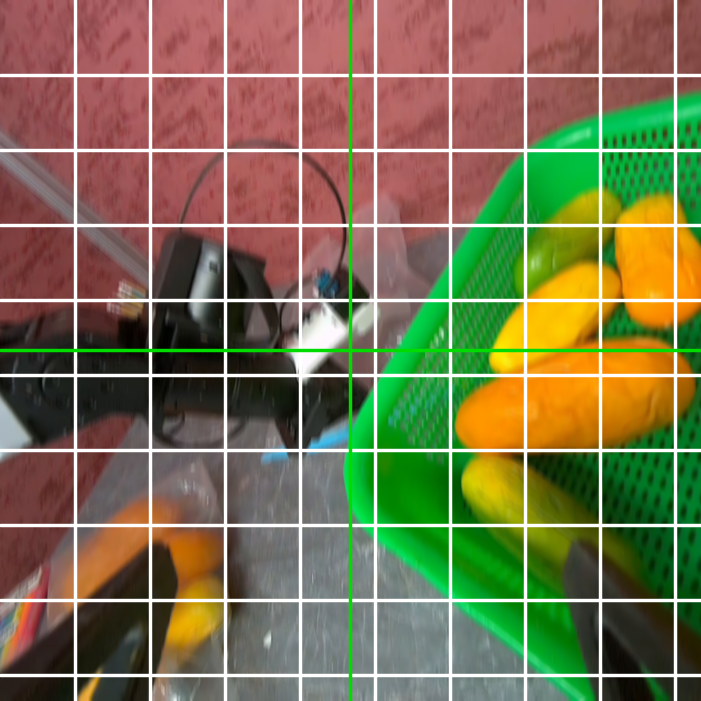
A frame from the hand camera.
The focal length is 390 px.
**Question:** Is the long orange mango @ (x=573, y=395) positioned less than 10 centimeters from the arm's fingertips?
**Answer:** Nope

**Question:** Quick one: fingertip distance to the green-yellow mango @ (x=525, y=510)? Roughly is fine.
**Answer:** I estimate 17 centimeters.

